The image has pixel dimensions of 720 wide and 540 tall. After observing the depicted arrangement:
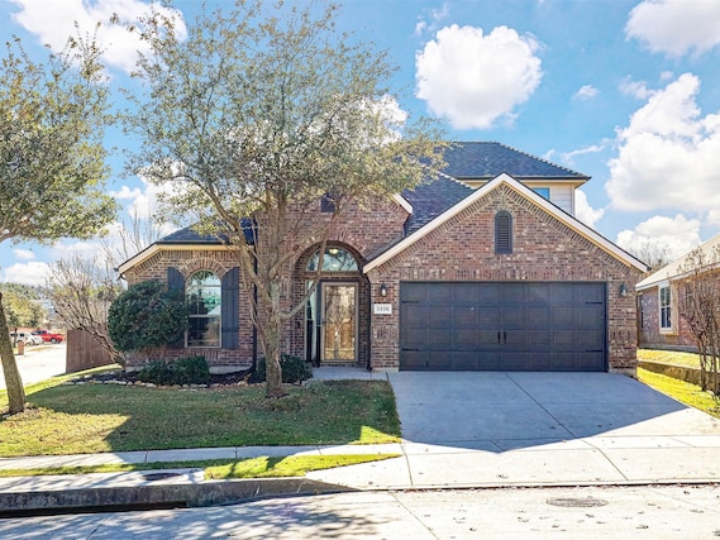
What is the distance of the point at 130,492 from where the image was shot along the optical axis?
7970 millimetres

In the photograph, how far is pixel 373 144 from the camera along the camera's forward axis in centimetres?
1245

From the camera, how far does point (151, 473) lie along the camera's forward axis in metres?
8.65

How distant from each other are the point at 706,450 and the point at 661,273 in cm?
1784

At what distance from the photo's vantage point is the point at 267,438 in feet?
34.4

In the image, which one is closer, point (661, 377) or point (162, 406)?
point (162, 406)

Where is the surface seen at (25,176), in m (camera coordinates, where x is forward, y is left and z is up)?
(11.53, 5.79, 1.62)

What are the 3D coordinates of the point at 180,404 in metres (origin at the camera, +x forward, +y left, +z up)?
(12.70, 3.43, -2.56)

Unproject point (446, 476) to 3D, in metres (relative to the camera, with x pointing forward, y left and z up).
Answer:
(8.69, -1.12, -2.69)

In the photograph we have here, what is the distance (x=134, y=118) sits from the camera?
12012 millimetres

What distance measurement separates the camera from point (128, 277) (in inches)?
687

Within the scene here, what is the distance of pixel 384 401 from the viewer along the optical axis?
12.8 meters

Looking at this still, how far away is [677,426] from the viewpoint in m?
11.2

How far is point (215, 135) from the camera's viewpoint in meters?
11.6

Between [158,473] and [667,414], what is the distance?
876 centimetres

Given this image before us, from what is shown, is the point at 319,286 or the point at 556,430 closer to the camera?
the point at 556,430

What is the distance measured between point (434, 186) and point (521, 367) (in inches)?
245

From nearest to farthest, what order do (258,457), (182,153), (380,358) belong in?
(258,457) → (182,153) → (380,358)

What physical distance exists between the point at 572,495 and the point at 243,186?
7.66 meters

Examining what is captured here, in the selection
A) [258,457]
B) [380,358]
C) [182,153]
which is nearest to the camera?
[258,457]

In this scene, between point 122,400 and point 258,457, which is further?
point 122,400

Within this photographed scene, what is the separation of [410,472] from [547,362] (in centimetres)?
777

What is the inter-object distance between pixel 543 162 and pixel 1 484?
18.2 m
